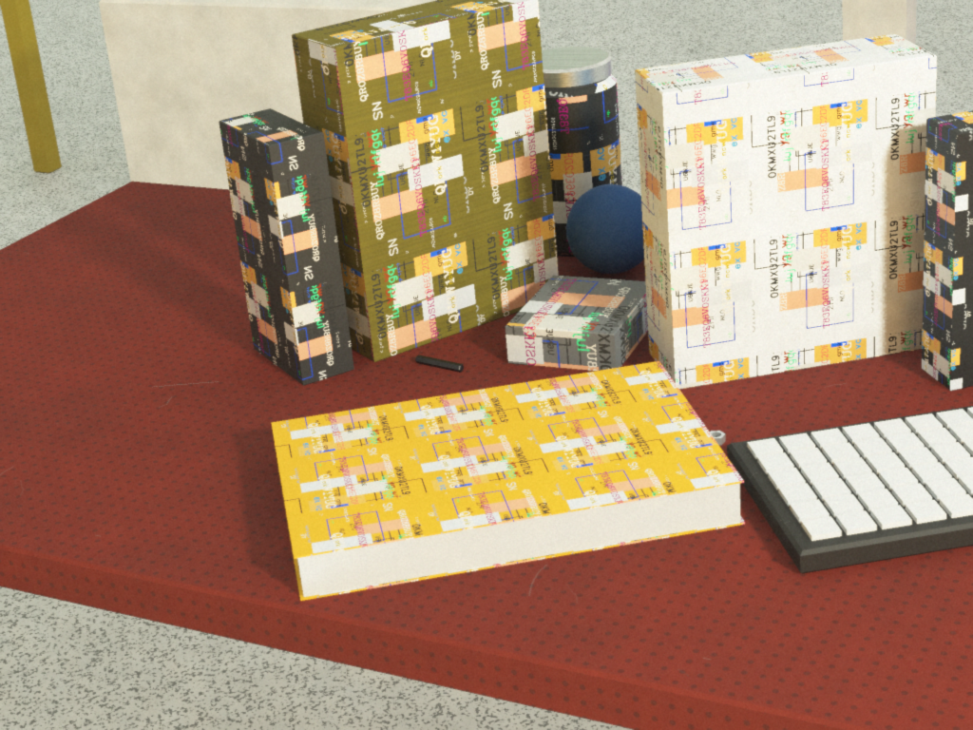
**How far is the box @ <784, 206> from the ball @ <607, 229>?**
21.0 centimeters

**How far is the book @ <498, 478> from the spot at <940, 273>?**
30.9 centimeters

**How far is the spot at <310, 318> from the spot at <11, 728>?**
105.0 centimeters

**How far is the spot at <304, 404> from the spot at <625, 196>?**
29.7 centimeters

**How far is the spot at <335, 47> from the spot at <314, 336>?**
19.1 centimeters

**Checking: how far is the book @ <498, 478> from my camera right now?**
95.4 centimeters

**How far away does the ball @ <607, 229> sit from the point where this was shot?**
124.9 centimeters

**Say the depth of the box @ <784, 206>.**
106.3 centimeters

